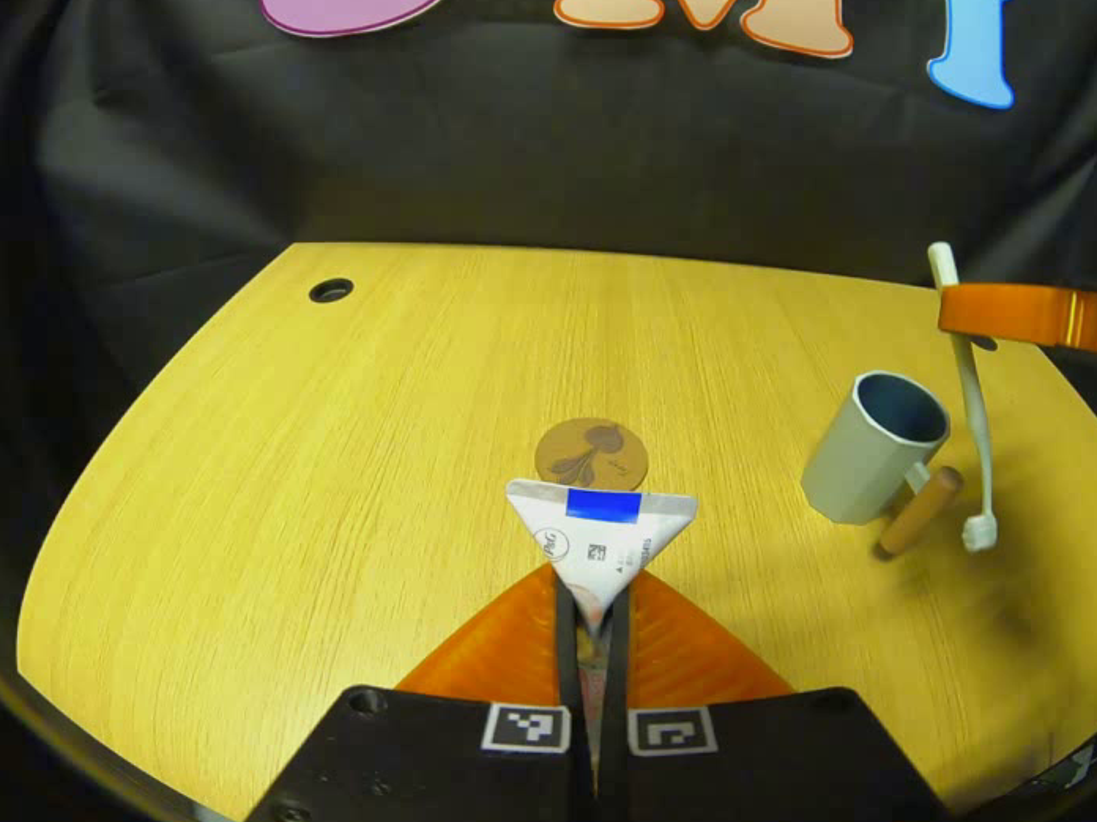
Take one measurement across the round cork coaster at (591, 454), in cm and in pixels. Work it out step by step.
Physical size ≈ 8.4 cm
Edges: (537, 449), (647, 457)
Size in the image = √((647 − 537)² + (457 − 449)²) = 110 px
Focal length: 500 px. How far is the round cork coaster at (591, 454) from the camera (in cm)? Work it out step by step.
Distance from the camera = focal length × physical size / size in the image = 500 × 8.4 / 110 = 38.2 cm
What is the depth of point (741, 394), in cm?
44.8
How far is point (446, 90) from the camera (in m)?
0.459
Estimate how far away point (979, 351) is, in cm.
54.8
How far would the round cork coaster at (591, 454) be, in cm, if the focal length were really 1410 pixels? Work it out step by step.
Distance from the camera = focal length × physical size / size in the image = 1410 × 8.4 / 110 = 107.7 cm
